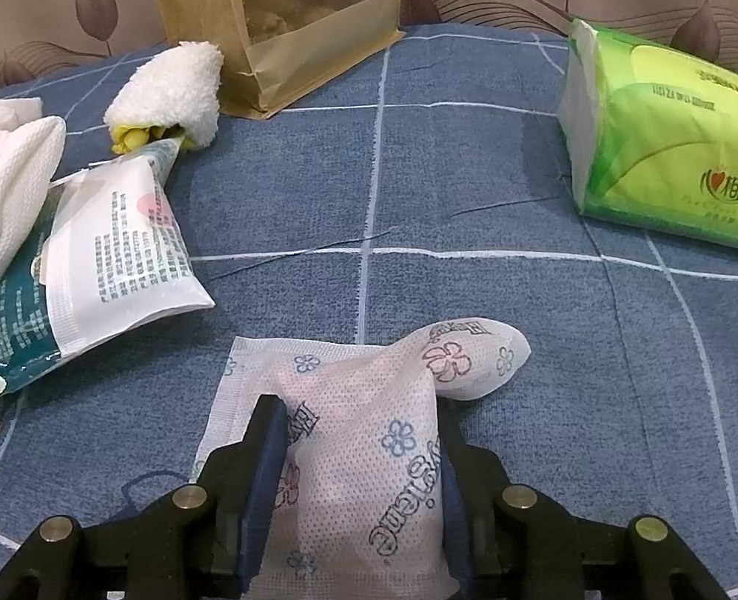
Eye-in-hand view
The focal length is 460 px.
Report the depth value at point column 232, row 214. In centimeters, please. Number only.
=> 18.8
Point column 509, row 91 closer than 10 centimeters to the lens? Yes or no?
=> No
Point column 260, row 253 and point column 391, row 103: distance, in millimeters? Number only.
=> 131
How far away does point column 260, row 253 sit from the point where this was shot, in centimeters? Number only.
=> 17.1
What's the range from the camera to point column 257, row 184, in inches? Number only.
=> 7.9
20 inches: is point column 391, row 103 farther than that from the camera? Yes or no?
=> No
